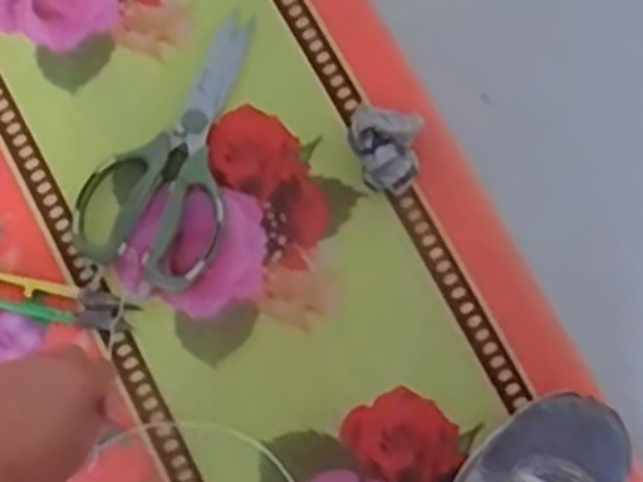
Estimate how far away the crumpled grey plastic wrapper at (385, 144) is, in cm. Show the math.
Edges: (385, 108), (385, 191)
Physical size ≈ 5.8 cm
Size in pixels = 191 − 108 = 83 px
Focal length ≈ 940 px
Distance = focal length × physical size / size in pixels = 940 × 5.8 / 83 = 65.7 cm
